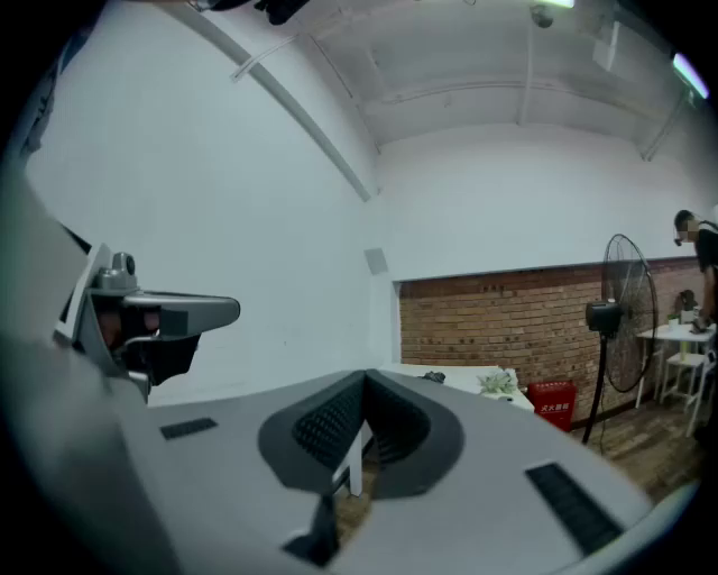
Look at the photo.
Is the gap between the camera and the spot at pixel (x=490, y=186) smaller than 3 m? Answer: yes
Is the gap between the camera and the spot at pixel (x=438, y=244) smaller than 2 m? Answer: yes
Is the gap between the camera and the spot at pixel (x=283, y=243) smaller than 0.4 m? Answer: no
